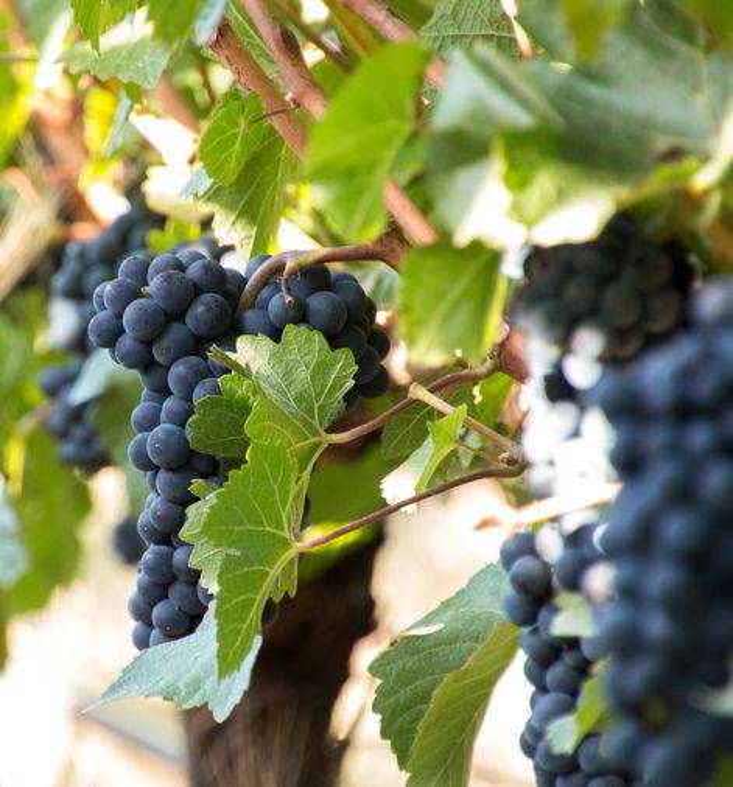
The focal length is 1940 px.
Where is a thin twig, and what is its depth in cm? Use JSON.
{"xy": [410, 503], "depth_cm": 63.7}
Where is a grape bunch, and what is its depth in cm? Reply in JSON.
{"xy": [182, 374], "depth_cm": 66.1}
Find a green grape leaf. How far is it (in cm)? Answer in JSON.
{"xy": [252, 545], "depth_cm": 62.0}
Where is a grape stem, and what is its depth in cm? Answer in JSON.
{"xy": [302, 97], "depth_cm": 67.0}
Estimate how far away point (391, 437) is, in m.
0.740
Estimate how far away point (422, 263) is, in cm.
52.3
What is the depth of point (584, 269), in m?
0.517
